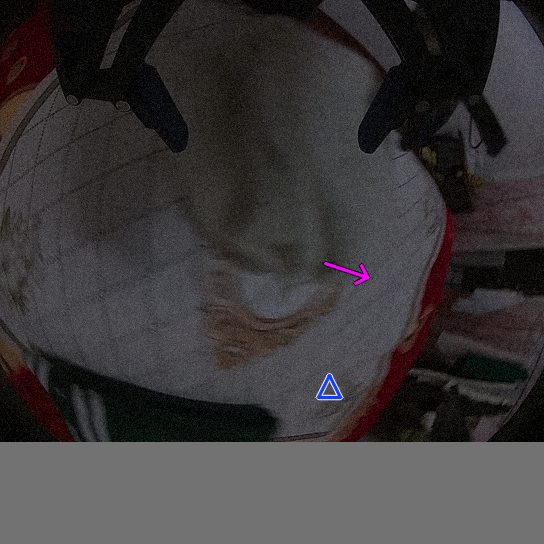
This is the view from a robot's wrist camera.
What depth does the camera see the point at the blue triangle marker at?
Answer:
40.7 centimetres
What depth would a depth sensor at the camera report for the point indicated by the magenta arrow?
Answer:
44.7 centimetres
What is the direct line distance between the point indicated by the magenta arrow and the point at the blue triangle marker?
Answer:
33.1 centimetres
